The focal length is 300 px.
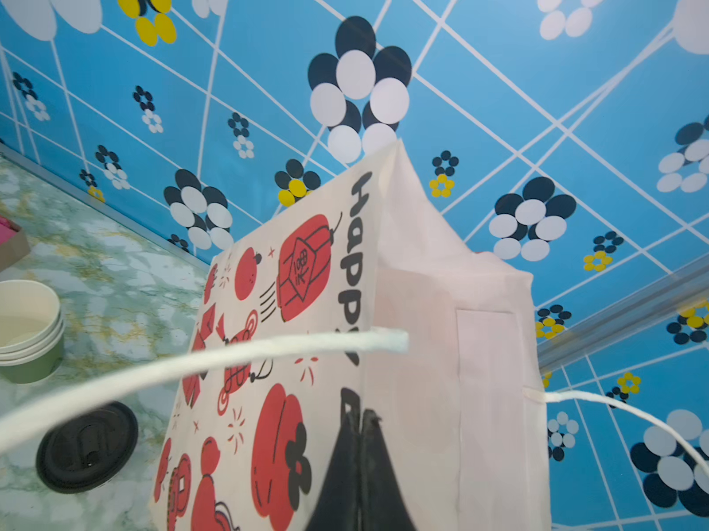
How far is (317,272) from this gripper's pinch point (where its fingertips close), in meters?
0.057

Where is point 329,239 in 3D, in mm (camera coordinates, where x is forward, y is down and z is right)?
(125, -10, -10)

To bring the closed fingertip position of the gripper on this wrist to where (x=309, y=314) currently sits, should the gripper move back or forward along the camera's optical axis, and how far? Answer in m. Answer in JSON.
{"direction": "forward", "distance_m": 0.025}

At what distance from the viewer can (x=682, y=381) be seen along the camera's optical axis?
1.487 feet

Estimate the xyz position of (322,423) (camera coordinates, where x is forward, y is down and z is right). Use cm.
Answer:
(9.7, 4.8, -1.0)

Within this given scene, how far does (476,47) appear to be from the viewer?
1.129 feet

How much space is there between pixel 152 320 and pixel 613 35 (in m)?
0.763

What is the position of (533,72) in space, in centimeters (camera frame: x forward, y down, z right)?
(34.7, -21.1, 20.9)

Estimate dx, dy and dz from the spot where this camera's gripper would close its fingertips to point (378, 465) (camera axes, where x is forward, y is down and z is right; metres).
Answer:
(-0.024, -0.004, 0.007)

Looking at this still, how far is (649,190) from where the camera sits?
400mm

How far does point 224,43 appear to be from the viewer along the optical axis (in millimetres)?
399

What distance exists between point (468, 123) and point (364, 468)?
1.376 ft

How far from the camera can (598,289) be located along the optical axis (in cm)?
50.6

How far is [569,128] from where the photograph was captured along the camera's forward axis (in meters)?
0.374

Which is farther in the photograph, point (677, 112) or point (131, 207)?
point (131, 207)

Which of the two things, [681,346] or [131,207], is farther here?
[131,207]

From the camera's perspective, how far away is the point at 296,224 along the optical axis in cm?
15.9

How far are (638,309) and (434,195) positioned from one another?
380mm

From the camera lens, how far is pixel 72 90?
1.631 feet

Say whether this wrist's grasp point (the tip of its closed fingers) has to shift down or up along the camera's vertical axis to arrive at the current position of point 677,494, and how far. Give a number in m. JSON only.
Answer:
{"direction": "down", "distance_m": 0.240}

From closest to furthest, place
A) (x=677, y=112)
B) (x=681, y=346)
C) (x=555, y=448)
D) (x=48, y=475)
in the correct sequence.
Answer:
(x=48, y=475) → (x=677, y=112) → (x=681, y=346) → (x=555, y=448)

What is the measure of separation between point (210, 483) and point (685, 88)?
0.552 meters

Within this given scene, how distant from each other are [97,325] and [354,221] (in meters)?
0.592

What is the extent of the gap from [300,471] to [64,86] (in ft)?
2.389

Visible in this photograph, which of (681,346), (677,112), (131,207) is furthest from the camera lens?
(131,207)

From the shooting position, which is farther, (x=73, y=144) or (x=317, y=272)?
(x=73, y=144)

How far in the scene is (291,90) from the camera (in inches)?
16.41
